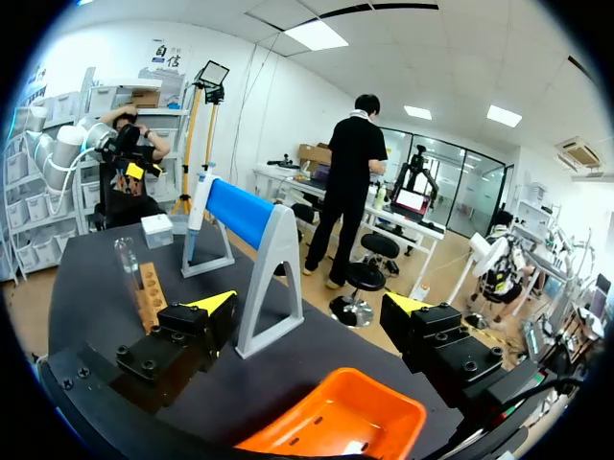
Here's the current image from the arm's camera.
Of the pair point (431, 289) and point (309, 174), the one farther out is point (309, 174).
Of the pair point (250, 165) and point (360, 212), the one farther out is point (250, 165).
Of the pair point (327, 290) and point (295, 197), the one farther out is point (295, 197).
Seen from the camera, point (241, 294) lies at a depth of 0.45 meters.
Point (360, 212) and point (250, 165) sit about 1.93 meters from each other.
